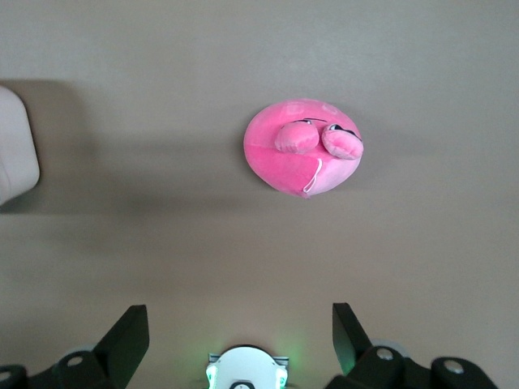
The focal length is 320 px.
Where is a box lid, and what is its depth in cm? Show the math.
Pixel: (16, 146)
Edge pixels: (19, 98), (19, 194)
Size in the image = 194 − 98 = 96 px
True size ≈ 16.9 cm
Distance from the camera = focal length × true size ÷ size in the image = 320 × 16.9 ÷ 96 = 56.3 cm
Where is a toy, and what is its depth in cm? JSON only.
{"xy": [302, 158], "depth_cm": 43.7}
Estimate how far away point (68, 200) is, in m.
0.63
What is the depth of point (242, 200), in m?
0.61
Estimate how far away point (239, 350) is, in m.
0.71
